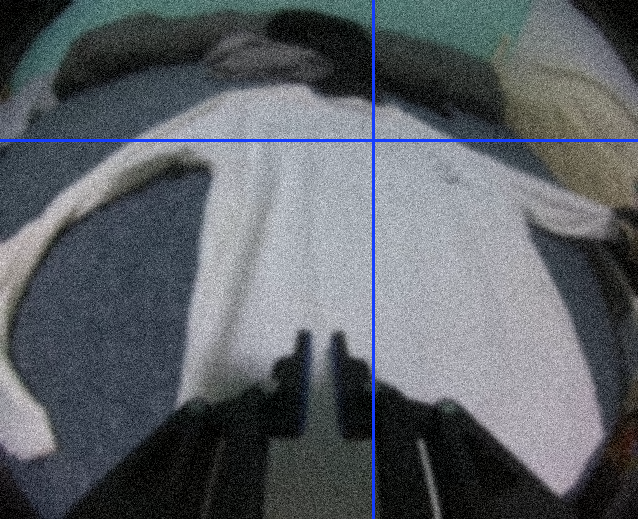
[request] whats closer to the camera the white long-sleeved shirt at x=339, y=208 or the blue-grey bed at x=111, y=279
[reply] The blue-grey bed.
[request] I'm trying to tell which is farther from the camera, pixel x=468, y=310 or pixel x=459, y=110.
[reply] Pixel x=459, y=110.
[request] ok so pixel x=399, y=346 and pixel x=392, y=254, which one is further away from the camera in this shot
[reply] Pixel x=392, y=254.
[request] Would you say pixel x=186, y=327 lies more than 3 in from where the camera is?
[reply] Yep.
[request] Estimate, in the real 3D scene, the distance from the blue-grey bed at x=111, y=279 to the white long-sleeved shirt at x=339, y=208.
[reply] 7.0 in.
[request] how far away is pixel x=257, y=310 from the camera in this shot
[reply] 5.2 in.
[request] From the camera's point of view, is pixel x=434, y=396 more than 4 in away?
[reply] Yep.
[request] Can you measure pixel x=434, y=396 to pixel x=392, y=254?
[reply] 4.2 in.
